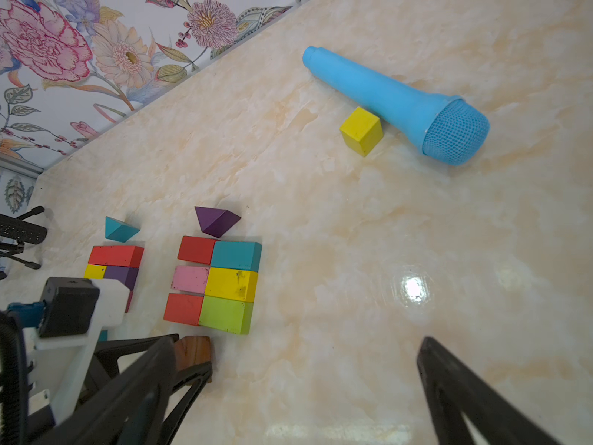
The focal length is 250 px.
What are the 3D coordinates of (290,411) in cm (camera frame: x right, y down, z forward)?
(-0.6, 15.7, 22.9)

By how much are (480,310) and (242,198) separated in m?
0.270

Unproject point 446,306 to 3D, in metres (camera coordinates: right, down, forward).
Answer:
(0.119, 0.062, 0.200)

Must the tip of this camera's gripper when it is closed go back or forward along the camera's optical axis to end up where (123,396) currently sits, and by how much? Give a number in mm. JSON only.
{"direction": "back", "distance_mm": 29}

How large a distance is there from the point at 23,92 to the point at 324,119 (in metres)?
0.674

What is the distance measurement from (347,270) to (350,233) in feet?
0.114

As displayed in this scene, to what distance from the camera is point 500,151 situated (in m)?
0.212

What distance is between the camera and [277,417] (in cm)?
23.2

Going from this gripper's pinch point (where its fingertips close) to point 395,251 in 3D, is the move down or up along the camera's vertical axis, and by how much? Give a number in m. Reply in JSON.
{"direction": "up", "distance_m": 0.023}

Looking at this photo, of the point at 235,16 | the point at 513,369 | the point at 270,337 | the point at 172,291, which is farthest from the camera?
the point at 235,16

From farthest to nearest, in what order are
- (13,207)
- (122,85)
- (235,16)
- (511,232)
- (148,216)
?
(13,207)
(122,85)
(235,16)
(148,216)
(511,232)

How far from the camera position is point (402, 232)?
0.755 ft

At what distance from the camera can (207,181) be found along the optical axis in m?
0.371

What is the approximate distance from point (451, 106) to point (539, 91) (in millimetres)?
91

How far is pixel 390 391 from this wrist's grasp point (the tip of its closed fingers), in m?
0.149

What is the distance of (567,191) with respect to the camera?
18.6 cm

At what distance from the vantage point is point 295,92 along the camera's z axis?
1.129ft

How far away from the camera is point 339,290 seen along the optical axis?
24.0 cm

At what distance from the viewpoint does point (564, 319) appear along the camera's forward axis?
0.556ft

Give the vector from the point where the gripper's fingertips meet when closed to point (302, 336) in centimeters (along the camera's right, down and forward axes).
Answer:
(0.5, 5.4, 14.6)

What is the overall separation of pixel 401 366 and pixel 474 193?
147mm

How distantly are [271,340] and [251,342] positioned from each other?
0.081 feet

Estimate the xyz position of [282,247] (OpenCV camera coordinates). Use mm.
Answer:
(-16, 26, 282)

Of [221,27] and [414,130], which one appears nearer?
[414,130]

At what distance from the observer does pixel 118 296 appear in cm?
18.5

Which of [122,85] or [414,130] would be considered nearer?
[414,130]

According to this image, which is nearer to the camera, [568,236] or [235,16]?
[568,236]
